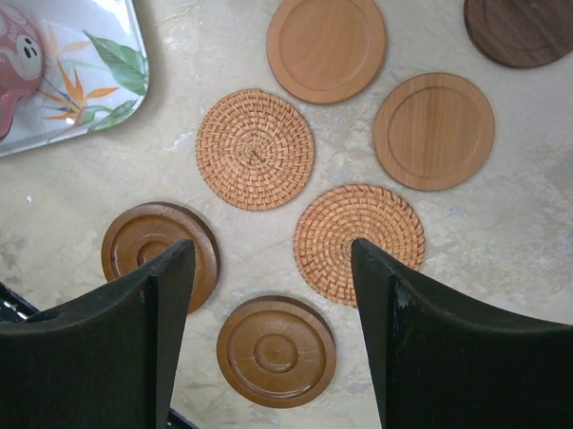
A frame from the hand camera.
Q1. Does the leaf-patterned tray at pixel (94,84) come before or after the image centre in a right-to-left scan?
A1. After

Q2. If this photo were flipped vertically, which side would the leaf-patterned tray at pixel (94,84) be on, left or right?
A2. Left

